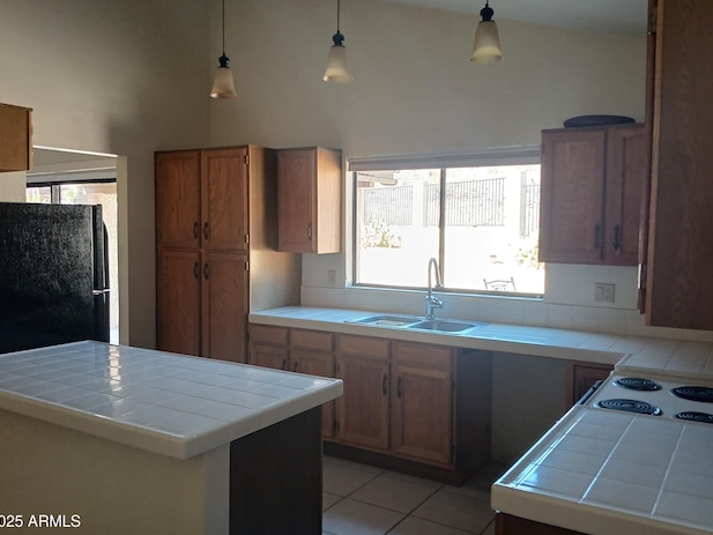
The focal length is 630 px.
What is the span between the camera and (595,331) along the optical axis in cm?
360

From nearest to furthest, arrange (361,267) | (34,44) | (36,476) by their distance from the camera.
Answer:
1. (36,476)
2. (34,44)
3. (361,267)

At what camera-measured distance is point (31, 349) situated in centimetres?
265

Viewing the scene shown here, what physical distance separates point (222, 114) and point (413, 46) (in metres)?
1.75

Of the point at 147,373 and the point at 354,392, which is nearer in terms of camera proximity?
the point at 147,373

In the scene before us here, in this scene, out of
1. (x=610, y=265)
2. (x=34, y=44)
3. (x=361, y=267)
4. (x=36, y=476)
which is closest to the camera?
(x=36, y=476)

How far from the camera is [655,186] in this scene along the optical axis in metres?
1.46

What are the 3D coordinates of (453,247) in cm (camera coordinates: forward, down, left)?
(414, -13, -64)

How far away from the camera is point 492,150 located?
3.89 metres

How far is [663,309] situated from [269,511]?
128cm

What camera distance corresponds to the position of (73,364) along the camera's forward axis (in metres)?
2.35

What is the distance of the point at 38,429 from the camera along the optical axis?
1.99 meters

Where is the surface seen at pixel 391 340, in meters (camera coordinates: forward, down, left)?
(3.67, 0.43, -0.20)

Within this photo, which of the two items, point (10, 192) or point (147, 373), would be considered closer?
point (147, 373)

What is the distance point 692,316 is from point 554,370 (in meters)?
2.39

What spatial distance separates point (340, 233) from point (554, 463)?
3139mm

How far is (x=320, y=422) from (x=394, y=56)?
283cm

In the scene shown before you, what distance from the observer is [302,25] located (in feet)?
15.1

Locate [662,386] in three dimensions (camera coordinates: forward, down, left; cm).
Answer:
(238, 45, -117)

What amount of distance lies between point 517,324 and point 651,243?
2.41 m

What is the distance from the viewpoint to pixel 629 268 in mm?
3508

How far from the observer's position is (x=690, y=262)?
1438 millimetres

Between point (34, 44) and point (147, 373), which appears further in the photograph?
point (34, 44)
